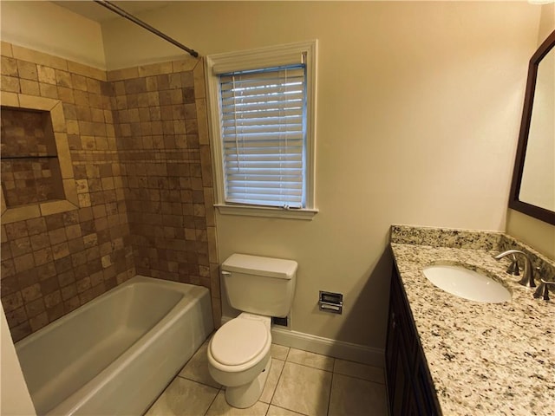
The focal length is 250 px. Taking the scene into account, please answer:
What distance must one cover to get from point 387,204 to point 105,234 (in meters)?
2.10

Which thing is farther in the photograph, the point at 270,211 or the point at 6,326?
the point at 270,211

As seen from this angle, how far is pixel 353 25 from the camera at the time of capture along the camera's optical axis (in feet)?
4.60

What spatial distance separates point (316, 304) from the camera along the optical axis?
5.98 feet

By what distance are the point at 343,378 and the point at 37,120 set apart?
2.63 metres

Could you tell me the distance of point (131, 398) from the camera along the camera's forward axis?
1.37m

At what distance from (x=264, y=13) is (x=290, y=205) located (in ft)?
3.86

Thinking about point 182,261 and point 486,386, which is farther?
point 182,261

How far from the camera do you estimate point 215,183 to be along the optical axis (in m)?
1.85

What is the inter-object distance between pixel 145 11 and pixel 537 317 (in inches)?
104

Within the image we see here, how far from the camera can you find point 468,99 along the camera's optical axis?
1.32 m

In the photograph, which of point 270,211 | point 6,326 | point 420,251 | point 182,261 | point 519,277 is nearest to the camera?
point 6,326

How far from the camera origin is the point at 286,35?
4.95 feet

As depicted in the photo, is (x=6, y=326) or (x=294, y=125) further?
(x=294, y=125)

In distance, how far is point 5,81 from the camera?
1.43m

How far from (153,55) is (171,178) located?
0.88 metres

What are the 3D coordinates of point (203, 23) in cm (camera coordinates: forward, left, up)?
(164, 48, 119)

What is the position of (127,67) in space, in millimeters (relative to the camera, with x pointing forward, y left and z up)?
(1889, 1120, 1049)

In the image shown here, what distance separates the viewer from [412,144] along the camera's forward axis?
143 centimetres

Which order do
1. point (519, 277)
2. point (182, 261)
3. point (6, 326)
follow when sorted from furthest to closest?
point (182, 261)
point (519, 277)
point (6, 326)

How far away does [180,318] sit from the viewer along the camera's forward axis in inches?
68.7

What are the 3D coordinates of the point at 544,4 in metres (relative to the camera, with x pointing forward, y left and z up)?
(1.15, -1.21, 0.93)

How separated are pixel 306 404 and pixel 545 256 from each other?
144 centimetres
